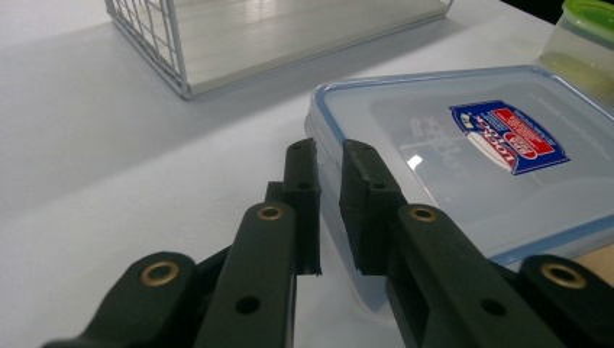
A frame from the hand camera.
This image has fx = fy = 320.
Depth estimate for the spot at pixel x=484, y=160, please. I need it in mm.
The spot at pixel x=484, y=160 sits about 150 millimeters away.
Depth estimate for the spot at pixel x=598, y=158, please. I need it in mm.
The spot at pixel x=598, y=158 sits about 165 millimeters away.
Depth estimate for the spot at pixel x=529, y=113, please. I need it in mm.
The spot at pixel x=529, y=113 sits about 181 millimeters away.
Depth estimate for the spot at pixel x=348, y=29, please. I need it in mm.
The spot at pixel x=348, y=29 sits about 348 millimeters away.
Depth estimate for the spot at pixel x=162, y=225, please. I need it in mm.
The spot at pixel x=162, y=225 sits about 182 millimeters away.
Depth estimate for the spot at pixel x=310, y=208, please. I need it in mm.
The spot at pixel x=310, y=208 sits about 84 millimeters away.
